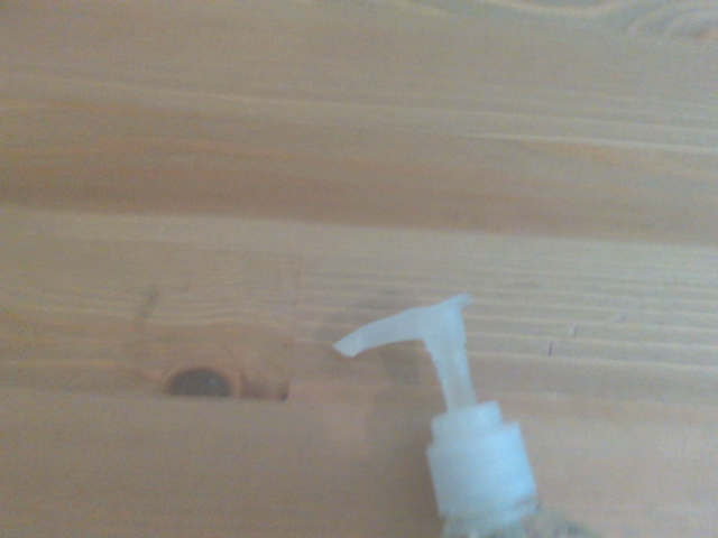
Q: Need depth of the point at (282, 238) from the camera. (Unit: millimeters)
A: About 220 mm.
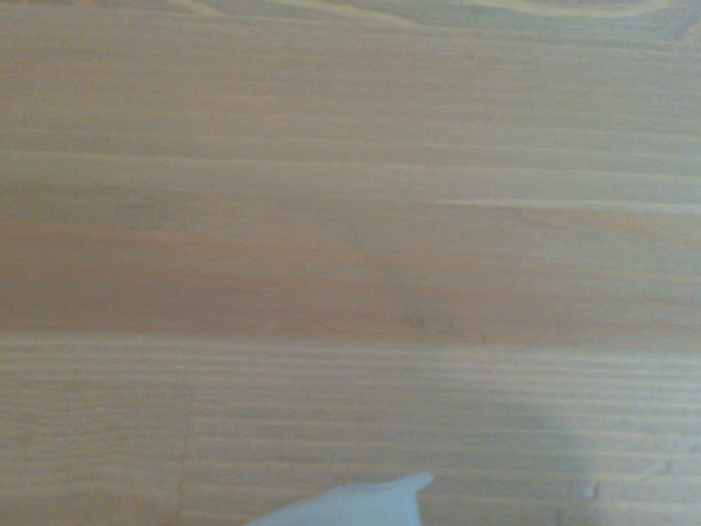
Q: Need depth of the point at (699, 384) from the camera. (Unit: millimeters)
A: About 165 mm.
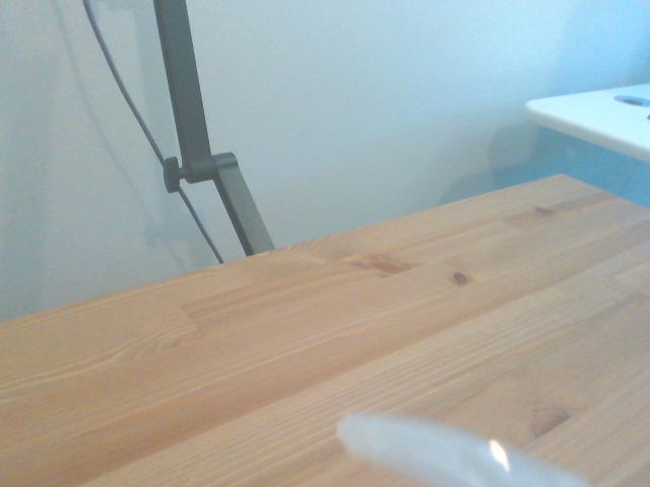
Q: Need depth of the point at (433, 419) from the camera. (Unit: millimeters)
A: About 367 mm.
